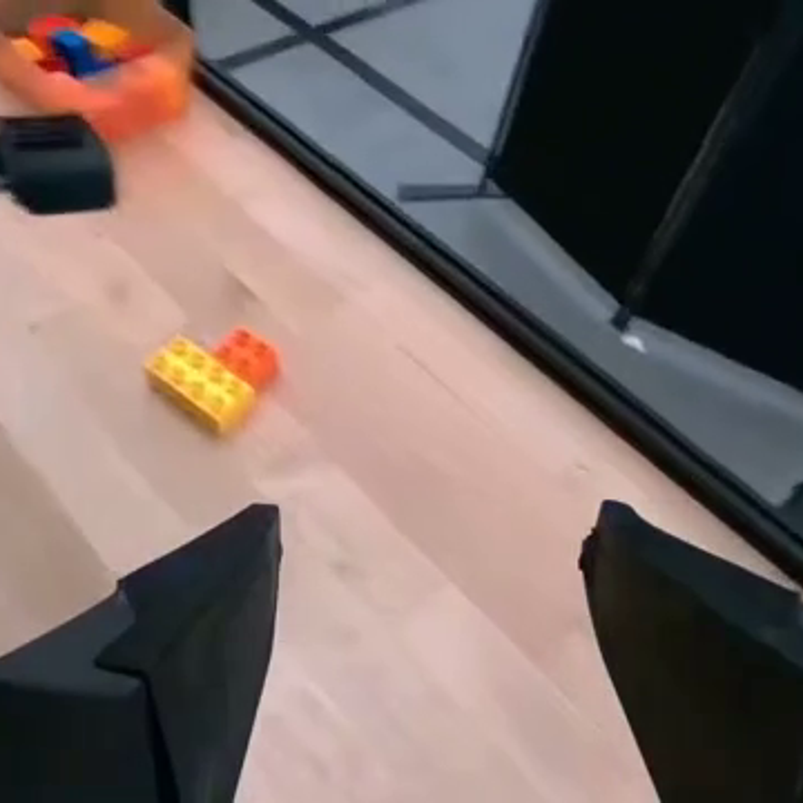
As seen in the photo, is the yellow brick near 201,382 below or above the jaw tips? Above
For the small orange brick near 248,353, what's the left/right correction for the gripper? 8.9cm left
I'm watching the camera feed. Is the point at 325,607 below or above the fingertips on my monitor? Below
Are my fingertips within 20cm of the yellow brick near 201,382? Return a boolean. False
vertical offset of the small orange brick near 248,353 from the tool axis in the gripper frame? 7.6cm down
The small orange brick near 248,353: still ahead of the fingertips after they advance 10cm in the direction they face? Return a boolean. True
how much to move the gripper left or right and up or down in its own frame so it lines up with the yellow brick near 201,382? 11.5cm left / 8.8cm down
